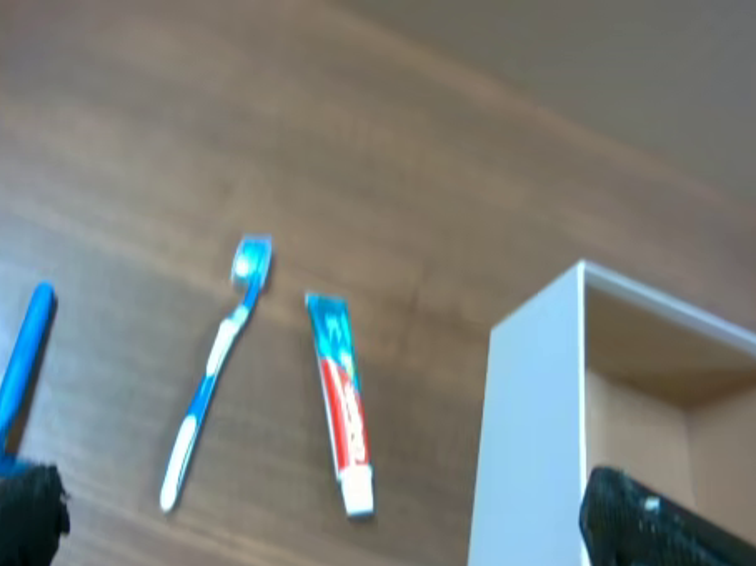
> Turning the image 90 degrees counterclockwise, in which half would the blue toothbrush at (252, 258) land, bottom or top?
Bottom.
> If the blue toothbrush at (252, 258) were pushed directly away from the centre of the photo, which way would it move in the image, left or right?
Left.
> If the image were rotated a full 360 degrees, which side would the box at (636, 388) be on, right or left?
Right.
